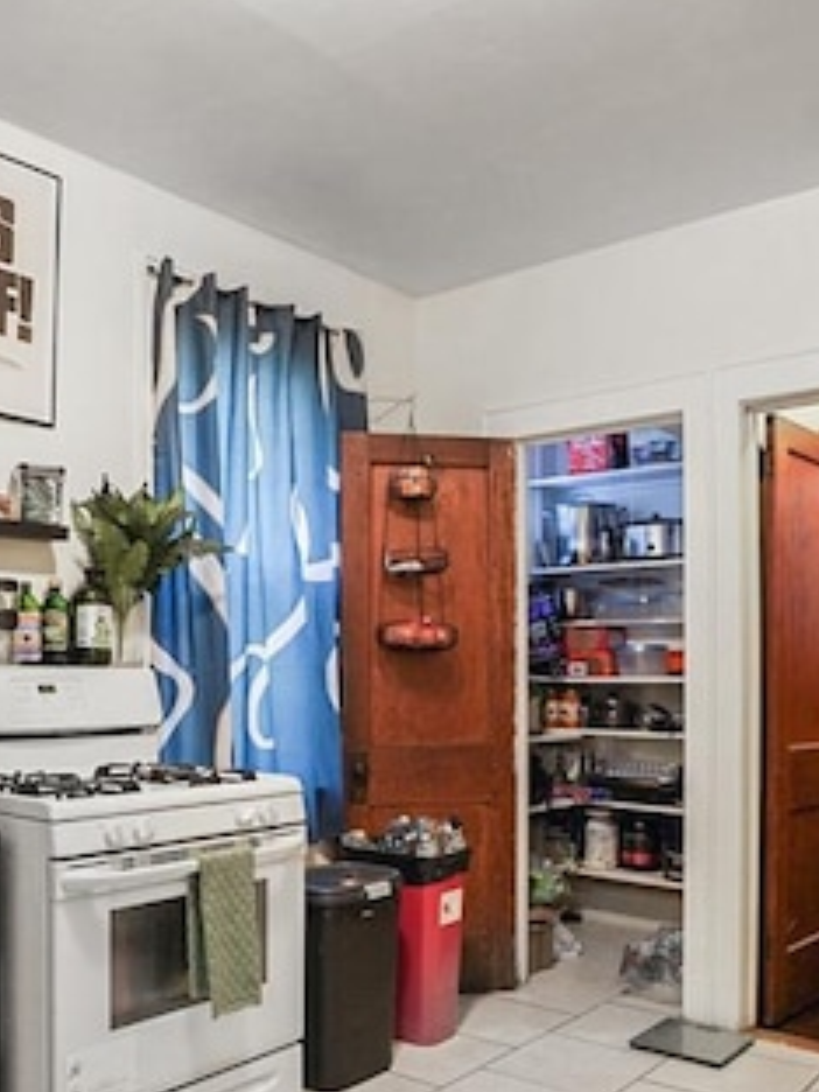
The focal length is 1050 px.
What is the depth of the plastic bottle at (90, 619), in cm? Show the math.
Edge pixels: (88, 584), (87, 664)
Physical span: about 24.7 cm
Span in pixels = sqrt((88 - 87)^2 + (664 - 584)^2) = 80 px
Distance = focal length * physical span / span in pixels = 1050 * 24.7 / 80 = 324.2 cm
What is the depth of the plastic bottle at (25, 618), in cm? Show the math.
Edge pixels: (27, 582), (26, 664)
Physical span: about 24.2 cm
Span in pixels = sqrt((27 - 26)^2 + (664 - 582)^2) = 82 px
Distance = focal length * physical span / span in pixels = 1050 * 24.2 / 82 = 309.9 cm
